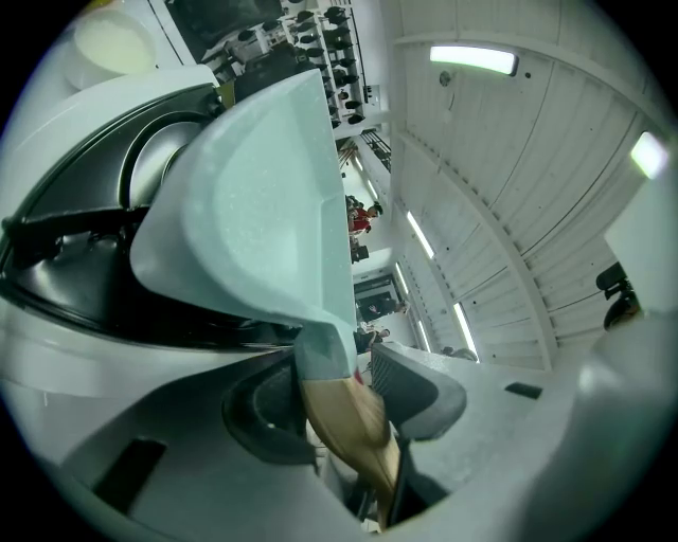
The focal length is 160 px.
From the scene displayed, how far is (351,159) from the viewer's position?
4.980 m

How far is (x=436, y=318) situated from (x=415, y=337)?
79.9 cm

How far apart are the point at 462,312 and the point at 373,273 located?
276.2 centimetres

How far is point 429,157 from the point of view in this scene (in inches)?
85.48

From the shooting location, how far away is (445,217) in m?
2.579

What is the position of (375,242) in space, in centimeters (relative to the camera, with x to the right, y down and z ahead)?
(100.8, -72.0, 447.2)

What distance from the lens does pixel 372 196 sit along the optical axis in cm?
454.3

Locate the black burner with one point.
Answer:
(64,266)

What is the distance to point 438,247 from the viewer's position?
3.150 m

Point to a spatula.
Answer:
(266,202)

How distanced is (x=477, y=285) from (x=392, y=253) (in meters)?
2.594

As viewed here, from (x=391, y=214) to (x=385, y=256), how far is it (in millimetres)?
1249

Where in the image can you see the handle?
[350, 414]

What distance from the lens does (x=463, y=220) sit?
212.3 centimetres

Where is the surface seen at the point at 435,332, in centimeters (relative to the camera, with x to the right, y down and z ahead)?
(260.9, 176.9, 382.6)

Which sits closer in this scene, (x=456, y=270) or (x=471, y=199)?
(x=471, y=199)

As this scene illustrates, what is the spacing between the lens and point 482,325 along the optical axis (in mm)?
2093

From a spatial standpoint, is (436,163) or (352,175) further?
(352,175)

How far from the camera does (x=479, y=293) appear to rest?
2104 millimetres

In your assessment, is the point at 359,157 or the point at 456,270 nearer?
the point at 456,270
